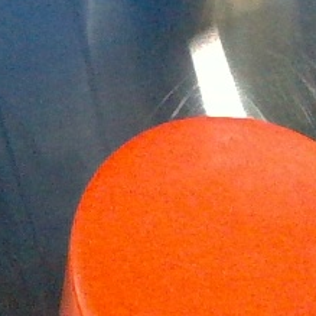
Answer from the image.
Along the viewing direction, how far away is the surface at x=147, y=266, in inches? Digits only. 2.7
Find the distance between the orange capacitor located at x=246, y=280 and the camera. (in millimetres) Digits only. 70
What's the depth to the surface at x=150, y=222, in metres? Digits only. 0.073
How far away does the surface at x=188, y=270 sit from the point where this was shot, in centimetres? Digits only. 7.0
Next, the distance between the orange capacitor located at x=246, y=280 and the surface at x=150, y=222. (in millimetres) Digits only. 13
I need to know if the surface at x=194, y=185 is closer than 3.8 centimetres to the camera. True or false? False
